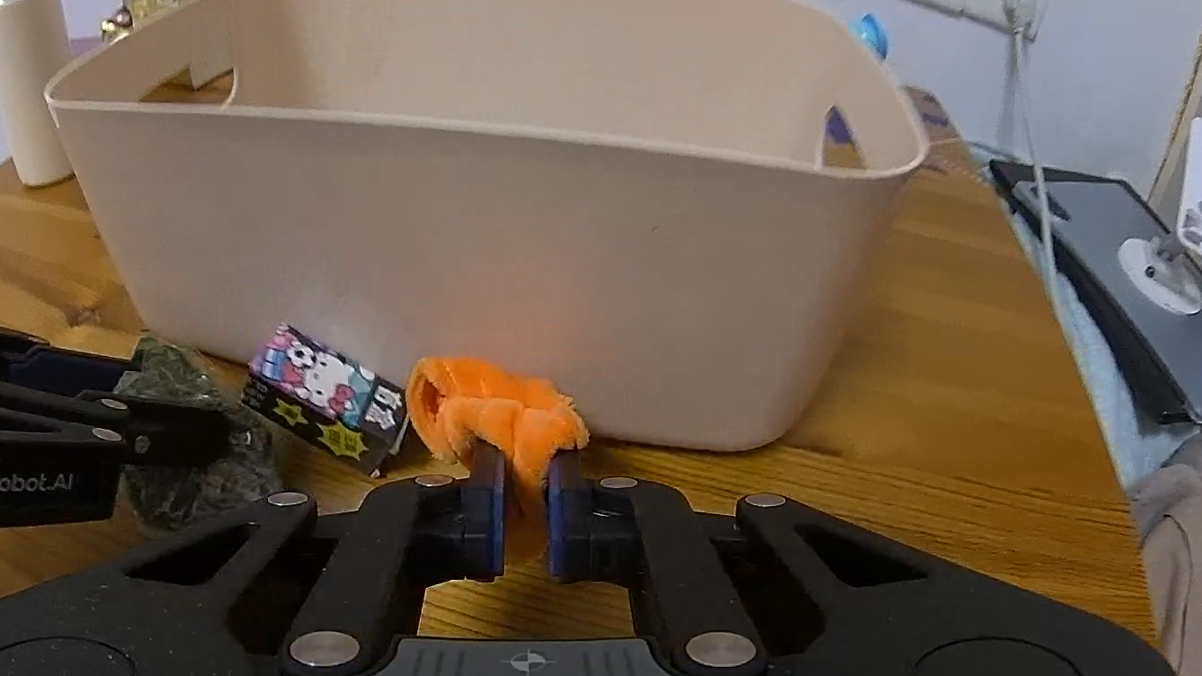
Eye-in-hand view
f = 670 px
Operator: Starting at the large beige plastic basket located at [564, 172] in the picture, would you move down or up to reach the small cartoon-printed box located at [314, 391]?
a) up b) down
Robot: b) down
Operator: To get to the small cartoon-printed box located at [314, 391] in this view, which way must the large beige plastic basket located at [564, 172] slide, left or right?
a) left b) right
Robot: a) left
